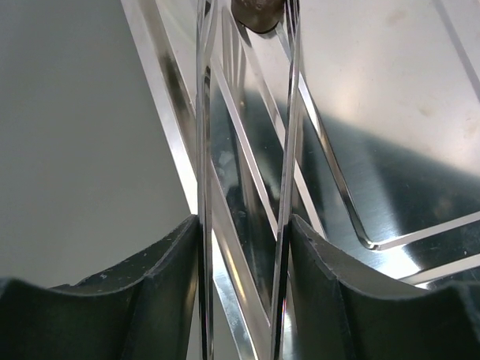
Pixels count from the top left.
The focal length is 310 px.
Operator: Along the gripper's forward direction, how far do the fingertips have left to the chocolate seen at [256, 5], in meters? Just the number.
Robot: 0.107
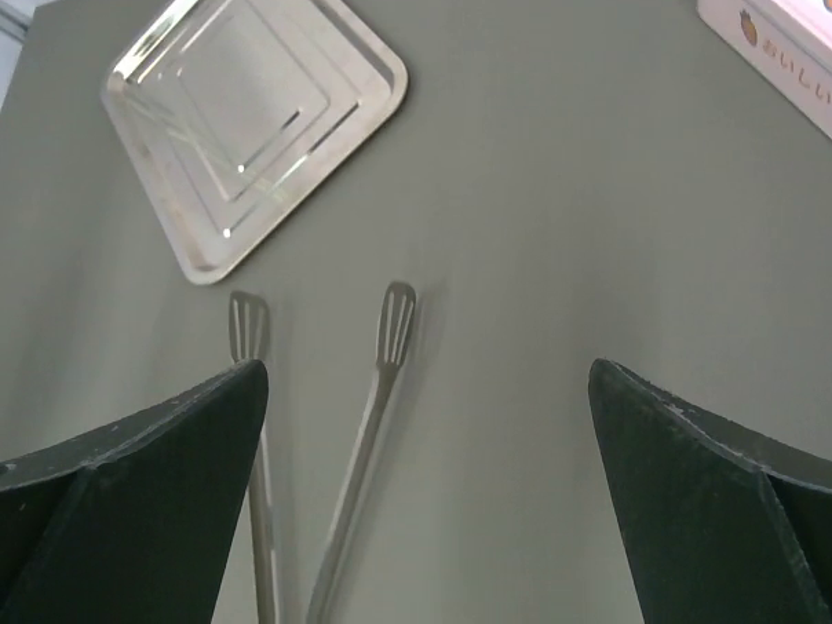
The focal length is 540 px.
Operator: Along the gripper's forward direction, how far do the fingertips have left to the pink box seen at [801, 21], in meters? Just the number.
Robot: 0.197
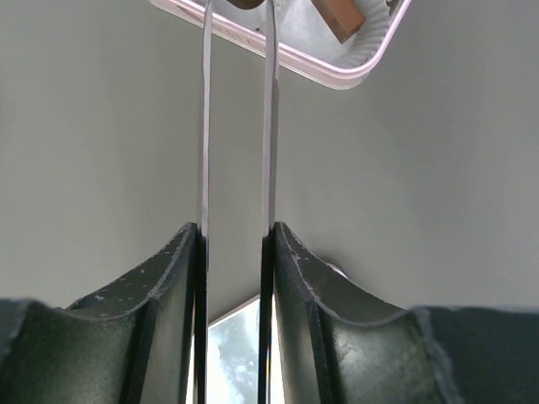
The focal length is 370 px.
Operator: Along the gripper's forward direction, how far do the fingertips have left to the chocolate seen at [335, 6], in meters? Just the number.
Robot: 0.146
